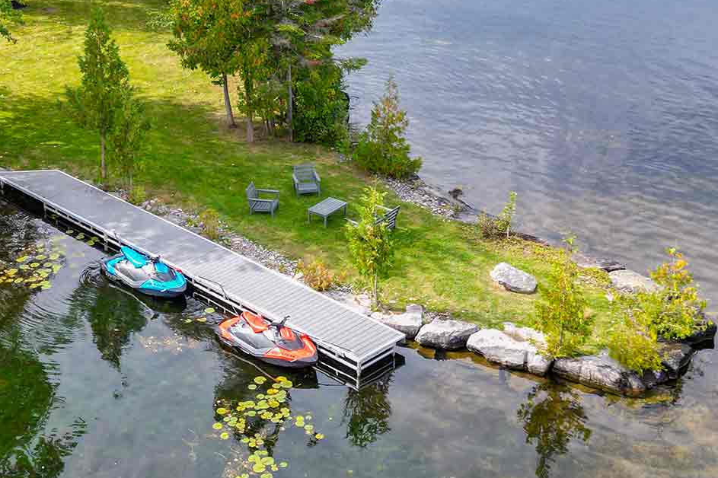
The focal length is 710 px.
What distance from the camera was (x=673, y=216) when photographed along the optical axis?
37.7 m

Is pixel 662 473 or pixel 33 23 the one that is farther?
pixel 33 23

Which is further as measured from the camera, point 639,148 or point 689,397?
point 639,148

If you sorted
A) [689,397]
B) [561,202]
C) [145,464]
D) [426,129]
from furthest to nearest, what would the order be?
[426,129], [561,202], [689,397], [145,464]

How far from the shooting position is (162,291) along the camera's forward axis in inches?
1065

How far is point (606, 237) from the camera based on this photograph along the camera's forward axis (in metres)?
35.5

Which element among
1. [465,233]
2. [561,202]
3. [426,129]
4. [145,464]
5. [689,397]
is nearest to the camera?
[145,464]

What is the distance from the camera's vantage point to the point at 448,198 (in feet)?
125

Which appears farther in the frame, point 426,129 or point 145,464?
point 426,129

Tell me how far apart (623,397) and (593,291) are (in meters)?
5.84

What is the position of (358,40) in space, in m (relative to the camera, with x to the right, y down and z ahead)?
(-0.08, -18.73, 67.23)

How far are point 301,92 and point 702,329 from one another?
23901 mm

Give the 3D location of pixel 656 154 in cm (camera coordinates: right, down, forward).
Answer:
(1873, -530, 4495)

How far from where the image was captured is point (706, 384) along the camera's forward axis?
81.3ft

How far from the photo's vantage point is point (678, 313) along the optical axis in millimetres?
24589

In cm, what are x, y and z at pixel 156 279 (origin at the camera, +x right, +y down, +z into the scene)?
(-779, 157, 2727)

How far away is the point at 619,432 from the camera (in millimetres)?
22262

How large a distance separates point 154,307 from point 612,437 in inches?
666

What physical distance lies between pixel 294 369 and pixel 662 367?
12.5 m

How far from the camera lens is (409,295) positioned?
27633 millimetres

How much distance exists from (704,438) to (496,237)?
503 inches

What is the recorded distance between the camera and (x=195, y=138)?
4026 cm

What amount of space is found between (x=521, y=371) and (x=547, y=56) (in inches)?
1840
